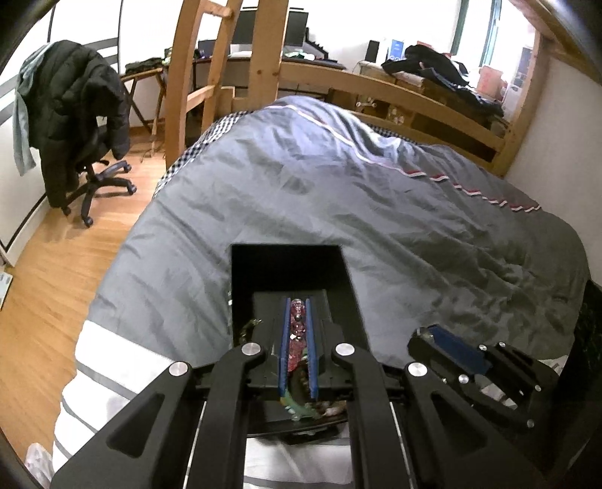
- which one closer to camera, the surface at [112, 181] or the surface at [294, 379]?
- the surface at [294, 379]
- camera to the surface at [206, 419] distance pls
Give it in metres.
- roughly 0.046 m
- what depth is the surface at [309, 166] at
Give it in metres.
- roughly 0.399 m
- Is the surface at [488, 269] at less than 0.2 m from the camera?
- nope
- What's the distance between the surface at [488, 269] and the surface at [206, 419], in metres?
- roughly 0.479 m
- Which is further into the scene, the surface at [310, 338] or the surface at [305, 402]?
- the surface at [305, 402]
